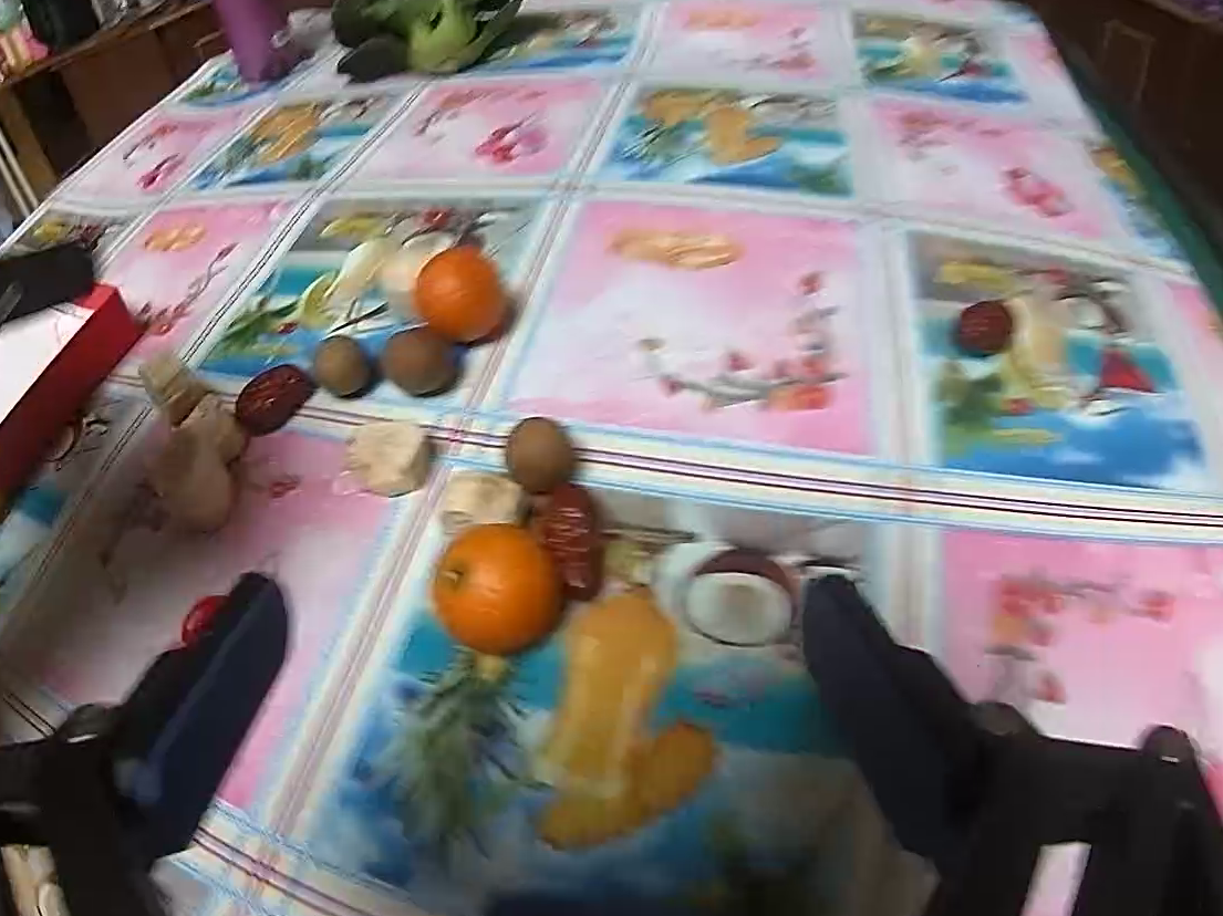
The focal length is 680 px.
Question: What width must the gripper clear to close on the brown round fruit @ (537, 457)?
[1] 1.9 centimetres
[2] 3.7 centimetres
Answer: 1

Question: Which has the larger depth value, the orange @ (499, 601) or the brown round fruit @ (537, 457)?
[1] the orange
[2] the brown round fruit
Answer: 2

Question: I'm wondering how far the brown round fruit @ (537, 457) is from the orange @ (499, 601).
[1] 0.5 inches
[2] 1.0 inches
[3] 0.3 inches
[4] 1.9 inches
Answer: 4

